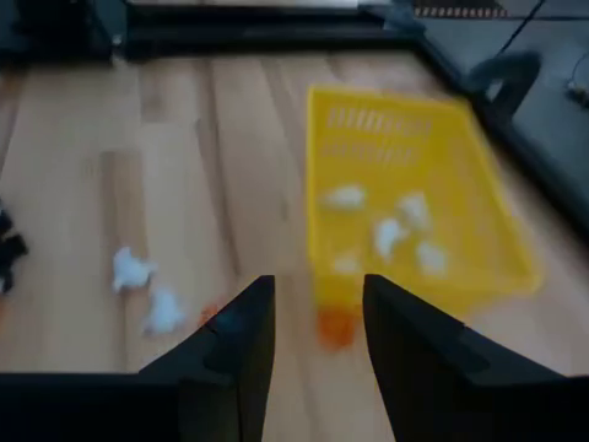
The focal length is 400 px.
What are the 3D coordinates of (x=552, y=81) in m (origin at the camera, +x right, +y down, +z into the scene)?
(1.433, -0.774, 2.242)

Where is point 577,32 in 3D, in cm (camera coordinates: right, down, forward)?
(191.8, -127.9, 274.4)

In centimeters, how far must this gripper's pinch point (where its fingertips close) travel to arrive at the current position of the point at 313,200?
10.2

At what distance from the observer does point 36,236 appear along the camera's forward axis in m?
0.234

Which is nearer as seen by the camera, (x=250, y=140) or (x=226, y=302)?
(x=226, y=302)

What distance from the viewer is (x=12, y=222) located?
0.767ft

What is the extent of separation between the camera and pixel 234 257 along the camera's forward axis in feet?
0.808

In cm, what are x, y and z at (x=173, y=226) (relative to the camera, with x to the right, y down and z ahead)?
(-7.8, 0.4, 25.4)

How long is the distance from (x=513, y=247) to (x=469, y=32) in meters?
2.801

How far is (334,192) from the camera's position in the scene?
284 millimetres

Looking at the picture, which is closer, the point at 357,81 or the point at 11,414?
the point at 11,414

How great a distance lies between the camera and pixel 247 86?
36.6 cm

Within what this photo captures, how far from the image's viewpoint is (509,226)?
0.704 feet

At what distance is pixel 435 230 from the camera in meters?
0.274

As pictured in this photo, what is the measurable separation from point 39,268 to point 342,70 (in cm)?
32.4

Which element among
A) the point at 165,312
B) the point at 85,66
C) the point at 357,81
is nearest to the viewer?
the point at 165,312

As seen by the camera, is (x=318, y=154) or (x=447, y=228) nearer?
(x=447, y=228)

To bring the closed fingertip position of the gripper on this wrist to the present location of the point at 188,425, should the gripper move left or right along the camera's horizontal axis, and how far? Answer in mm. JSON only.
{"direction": "left", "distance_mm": 17}

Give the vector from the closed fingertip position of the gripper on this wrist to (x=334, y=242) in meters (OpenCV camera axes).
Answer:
(0.019, -0.005, 0.151)

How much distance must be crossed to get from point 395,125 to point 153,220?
182 millimetres

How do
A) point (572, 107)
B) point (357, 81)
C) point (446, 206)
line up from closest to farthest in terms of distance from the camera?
point (446, 206)
point (357, 81)
point (572, 107)

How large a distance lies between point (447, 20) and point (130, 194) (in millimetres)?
2889

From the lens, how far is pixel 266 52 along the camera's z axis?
0.408 meters

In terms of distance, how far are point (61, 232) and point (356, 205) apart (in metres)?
0.192

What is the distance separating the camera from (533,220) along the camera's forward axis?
0.305m

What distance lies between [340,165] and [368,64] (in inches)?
6.92

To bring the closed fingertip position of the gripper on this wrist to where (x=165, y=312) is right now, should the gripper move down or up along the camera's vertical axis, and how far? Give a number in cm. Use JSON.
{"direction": "down", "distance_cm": 2.9}
